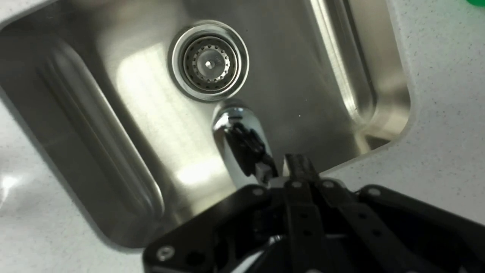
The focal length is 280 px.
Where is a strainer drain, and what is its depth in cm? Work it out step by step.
Location: (209, 54)
Edges: (190, 28), (230, 95)
Apparent size = √((230 − 190)² + (95 − 28)²) = 78 px
Physical size ≈ 11.4 cm
Depth = focal length × physical size ÷ apparent size = 280 × 11.4 ÷ 78 = 40.9 cm
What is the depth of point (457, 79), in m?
0.296
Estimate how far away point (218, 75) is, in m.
0.444
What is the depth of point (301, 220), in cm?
9.5
